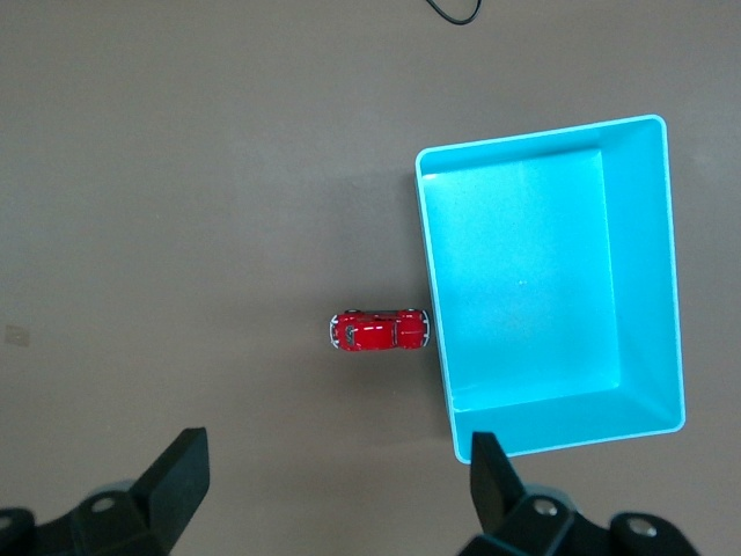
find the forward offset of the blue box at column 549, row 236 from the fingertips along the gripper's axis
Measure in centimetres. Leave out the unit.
38

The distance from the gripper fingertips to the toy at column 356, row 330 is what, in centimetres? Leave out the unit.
34

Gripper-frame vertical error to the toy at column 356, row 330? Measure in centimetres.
down 4

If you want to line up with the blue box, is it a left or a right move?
right

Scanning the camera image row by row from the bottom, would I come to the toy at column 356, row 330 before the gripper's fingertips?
no

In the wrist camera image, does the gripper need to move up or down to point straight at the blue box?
up

